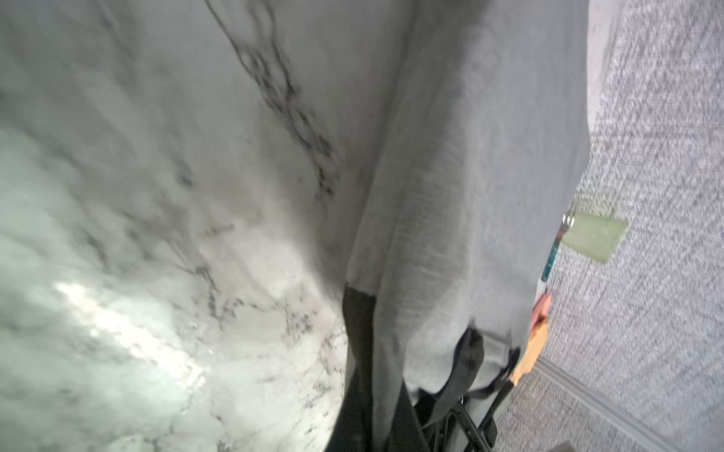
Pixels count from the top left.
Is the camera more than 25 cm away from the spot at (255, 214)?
No
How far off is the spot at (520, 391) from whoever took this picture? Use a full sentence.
The spot at (520, 391) is at a depth of 87.6 cm.
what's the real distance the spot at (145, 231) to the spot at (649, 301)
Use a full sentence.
The Euclidean distance from the spot at (145, 231) to the spot at (649, 301) measures 85.1 cm.
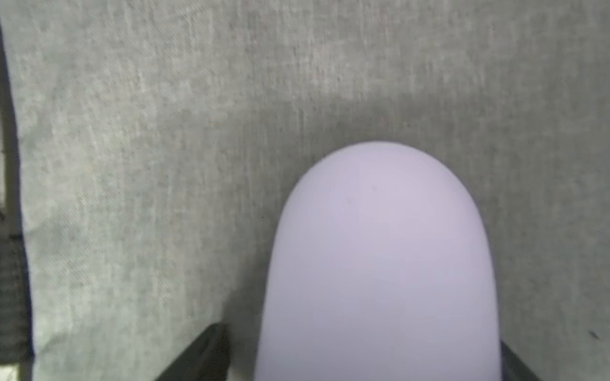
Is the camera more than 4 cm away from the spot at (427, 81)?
Yes
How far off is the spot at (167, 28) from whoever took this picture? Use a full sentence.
The spot at (167, 28) is at a depth of 9.9 cm.
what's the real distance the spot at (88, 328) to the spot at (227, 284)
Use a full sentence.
The Euclidean distance from the spot at (88, 328) to the spot at (227, 284) measures 4.4 cm.
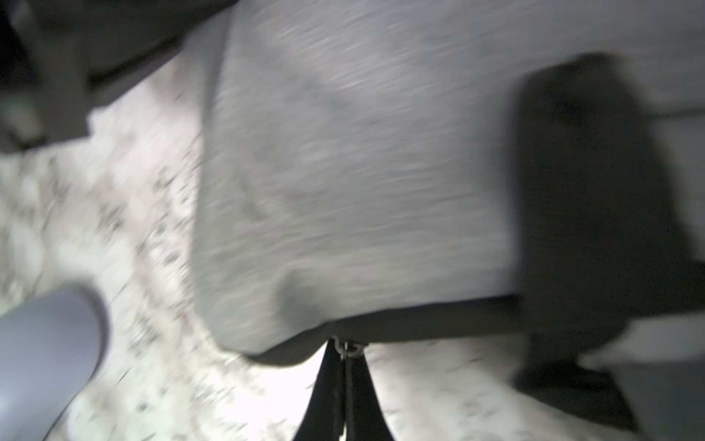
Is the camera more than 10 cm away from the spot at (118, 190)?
Yes
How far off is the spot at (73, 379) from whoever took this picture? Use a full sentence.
The spot at (73, 379) is at a depth of 13.8 cm.
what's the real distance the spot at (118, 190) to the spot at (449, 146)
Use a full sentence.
The Euclidean distance from the spot at (118, 190) to the spot at (449, 146) measures 19.7 cm.
